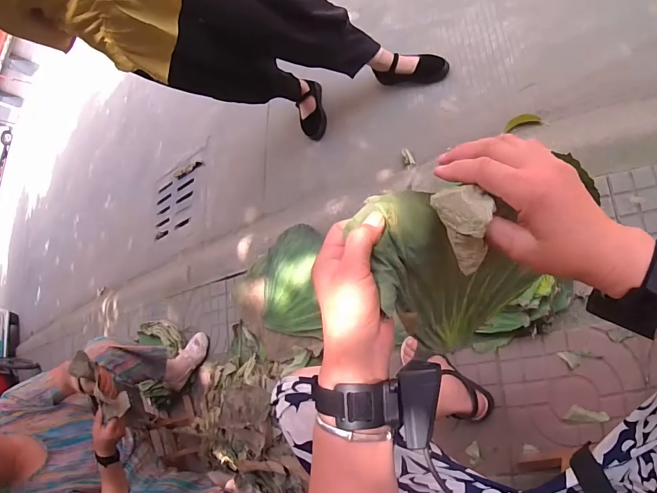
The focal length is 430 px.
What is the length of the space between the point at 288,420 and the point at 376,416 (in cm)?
21.1

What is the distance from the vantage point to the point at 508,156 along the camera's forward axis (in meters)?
0.281

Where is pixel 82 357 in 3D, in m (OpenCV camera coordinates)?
(-0.593, 0.228, 0.853)

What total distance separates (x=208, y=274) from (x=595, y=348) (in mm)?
1269

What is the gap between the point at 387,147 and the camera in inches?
47.03

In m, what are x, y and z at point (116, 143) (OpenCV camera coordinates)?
(-1.467, -0.678, 2.570)

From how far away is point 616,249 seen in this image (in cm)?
24.3

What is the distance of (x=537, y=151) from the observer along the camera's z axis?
0.927 ft

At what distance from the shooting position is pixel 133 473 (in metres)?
0.986

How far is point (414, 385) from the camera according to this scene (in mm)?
316

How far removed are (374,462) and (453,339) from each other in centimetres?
20.9

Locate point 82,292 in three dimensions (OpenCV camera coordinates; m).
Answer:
(-1.728, 0.257, 2.574)

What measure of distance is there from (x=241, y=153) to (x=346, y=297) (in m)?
1.429

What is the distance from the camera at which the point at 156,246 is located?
196.5 cm

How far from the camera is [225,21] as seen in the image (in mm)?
922

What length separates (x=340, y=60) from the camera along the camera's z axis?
1116 millimetres

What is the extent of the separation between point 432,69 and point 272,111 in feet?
2.220
